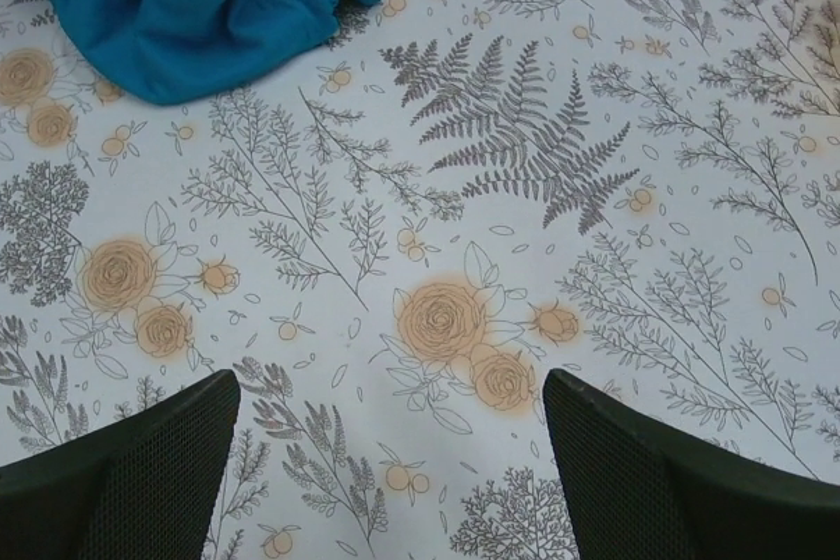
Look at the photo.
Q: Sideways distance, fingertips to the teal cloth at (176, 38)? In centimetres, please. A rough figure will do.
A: left 12 centimetres
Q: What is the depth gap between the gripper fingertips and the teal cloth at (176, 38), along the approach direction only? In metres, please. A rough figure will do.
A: approximately 0.22 metres
